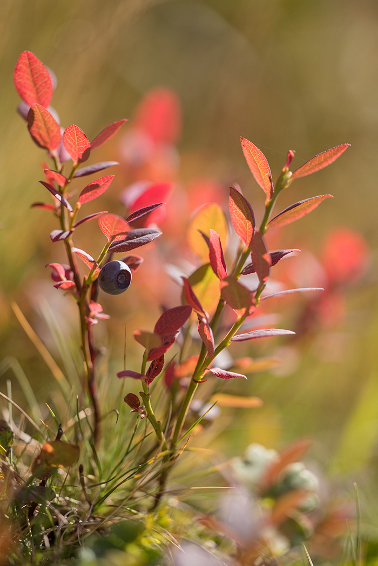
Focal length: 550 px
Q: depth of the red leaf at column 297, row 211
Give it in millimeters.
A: Approximately 135 millimeters.
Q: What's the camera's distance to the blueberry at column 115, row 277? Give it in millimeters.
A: Approximately 125 millimeters.
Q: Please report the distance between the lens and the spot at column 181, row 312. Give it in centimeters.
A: Approximately 13.1 centimeters.
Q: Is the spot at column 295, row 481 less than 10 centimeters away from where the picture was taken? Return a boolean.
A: False
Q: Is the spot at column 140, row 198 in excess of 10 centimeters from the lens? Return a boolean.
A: True
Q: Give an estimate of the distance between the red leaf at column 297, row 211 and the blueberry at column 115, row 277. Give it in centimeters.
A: Approximately 4.8 centimeters.
